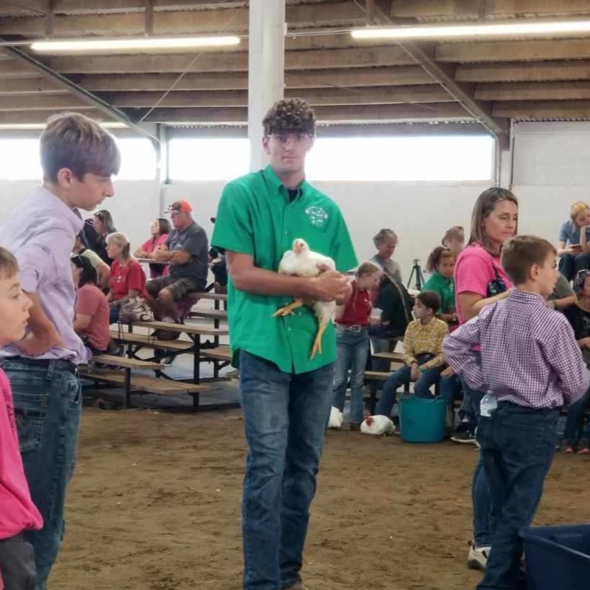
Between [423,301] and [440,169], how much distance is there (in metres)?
8.21

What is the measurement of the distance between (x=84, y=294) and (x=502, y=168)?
860cm

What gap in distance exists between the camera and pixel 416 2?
36.9 ft

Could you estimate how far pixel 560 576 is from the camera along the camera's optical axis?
114 inches

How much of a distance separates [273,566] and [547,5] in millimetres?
8785

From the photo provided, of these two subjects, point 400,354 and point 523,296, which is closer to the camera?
point 523,296

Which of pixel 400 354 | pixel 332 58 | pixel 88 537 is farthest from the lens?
pixel 332 58

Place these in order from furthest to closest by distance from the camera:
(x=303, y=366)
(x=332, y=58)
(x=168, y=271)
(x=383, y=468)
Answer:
(x=332, y=58), (x=168, y=271), (x=383, y=468), (x=303, y=366)

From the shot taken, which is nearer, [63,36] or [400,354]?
[400,354]

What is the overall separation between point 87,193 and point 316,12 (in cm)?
990

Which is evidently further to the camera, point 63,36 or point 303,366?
point 63,36

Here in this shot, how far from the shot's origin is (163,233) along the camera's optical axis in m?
12.0

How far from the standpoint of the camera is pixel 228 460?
241 inches

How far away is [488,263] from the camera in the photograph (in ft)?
11.6

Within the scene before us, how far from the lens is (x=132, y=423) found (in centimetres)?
751

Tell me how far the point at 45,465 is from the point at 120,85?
13361mm

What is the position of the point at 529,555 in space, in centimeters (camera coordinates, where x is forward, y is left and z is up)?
(300, -70, -78)

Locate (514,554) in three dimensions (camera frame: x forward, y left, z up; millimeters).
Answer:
(3054, -667, -787)

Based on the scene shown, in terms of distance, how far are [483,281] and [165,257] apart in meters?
6.67

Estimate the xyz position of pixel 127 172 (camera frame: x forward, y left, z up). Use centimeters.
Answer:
(1747, 291, 214)

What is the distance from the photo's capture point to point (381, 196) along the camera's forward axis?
15.2m

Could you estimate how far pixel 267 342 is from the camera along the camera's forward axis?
2931mm

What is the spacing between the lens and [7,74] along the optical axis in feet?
48.2
